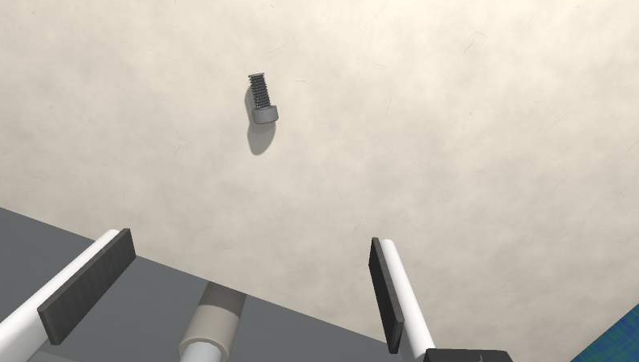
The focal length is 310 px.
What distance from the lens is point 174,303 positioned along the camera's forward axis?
57.84 inches

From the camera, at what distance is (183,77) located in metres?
0.381

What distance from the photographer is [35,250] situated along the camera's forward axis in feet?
4.414

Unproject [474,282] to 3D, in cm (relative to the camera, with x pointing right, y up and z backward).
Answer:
(25.5, -16.7, -50.9)

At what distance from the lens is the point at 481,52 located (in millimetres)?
371

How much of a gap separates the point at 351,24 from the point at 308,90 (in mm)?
87

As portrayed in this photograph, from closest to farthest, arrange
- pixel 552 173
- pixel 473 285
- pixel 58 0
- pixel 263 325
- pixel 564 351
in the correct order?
pixel 58 0 < pixel 552 173 < pixel 473 285 < pixel 564 351 < pixel 263 325

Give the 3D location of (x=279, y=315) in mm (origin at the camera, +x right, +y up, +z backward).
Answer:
(-195, -653, -1503)

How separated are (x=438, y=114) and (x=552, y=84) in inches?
5.53

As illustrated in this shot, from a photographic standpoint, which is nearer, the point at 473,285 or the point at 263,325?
the point at 473,285

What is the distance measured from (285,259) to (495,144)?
0.344 metres

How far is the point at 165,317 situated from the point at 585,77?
1.739 meters

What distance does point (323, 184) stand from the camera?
438 mm

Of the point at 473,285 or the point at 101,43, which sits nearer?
the point at 101,43

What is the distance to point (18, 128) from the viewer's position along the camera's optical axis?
1.328ft

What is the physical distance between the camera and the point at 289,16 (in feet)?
1.166

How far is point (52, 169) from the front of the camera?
427 mm
